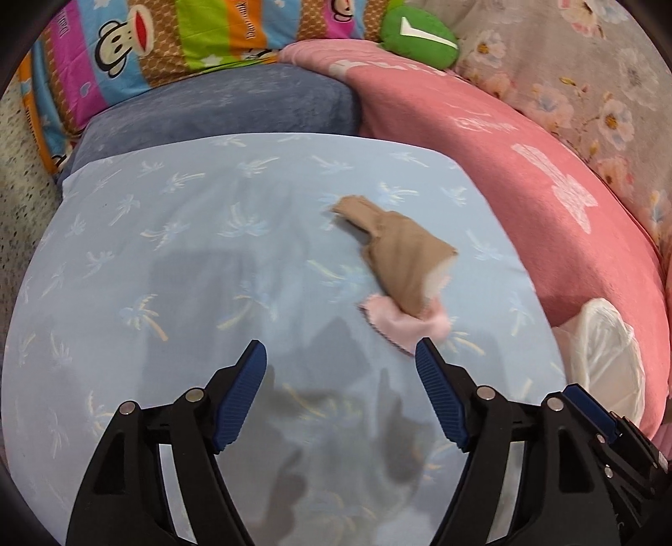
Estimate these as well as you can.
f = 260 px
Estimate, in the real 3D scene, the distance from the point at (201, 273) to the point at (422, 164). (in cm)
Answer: 31.1
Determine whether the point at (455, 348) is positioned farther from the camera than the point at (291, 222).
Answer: no
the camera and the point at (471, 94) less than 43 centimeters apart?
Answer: no
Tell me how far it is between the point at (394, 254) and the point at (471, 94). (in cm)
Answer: 73.7
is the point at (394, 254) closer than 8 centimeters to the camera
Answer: no
